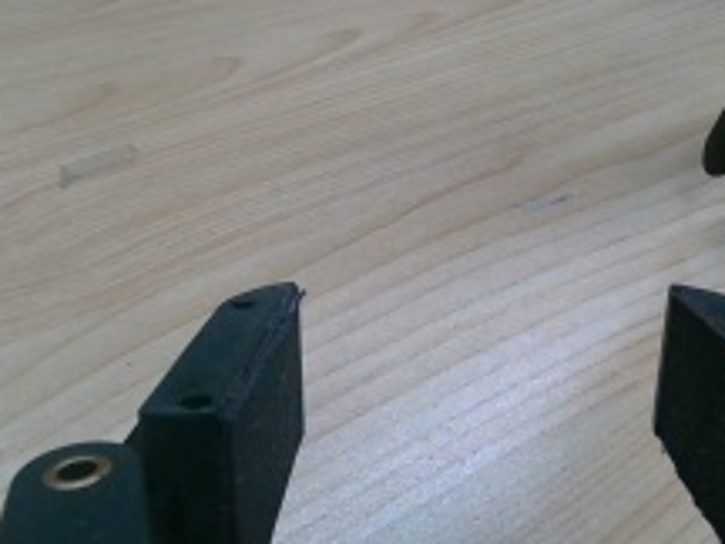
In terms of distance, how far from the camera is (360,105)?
238mm

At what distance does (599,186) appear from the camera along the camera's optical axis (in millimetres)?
215

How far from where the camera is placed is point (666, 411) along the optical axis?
0.314 ft

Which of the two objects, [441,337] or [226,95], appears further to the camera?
[226,95]

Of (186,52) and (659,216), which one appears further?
(186,52)

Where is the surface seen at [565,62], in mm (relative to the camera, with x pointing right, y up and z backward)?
(77, 79, -272)

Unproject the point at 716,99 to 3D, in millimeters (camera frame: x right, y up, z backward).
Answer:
(130, 63, -259)

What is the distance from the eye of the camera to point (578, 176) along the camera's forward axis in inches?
8.59

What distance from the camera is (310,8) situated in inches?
11.38

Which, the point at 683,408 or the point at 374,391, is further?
the point at 374,391

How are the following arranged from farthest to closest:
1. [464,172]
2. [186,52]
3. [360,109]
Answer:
1. [186,52]
2. [360,109]
3. [464,172]

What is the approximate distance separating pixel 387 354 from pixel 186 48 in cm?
15.0

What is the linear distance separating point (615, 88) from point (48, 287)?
0.649 ft

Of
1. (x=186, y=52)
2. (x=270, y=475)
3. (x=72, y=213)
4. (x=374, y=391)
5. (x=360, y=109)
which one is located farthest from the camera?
(x=186, y=52)

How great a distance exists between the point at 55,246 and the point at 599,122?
0.561 ft

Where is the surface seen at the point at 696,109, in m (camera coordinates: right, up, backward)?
(0.119, 0.058, -0.253)

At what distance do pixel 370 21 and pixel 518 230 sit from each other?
0.126 meters

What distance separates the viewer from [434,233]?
195 mm

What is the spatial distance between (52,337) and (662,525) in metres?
0.133

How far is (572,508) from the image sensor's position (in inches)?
5.39

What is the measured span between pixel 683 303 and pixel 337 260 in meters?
0.106

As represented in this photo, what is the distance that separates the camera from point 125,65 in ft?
0.815

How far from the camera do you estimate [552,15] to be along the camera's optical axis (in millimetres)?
300
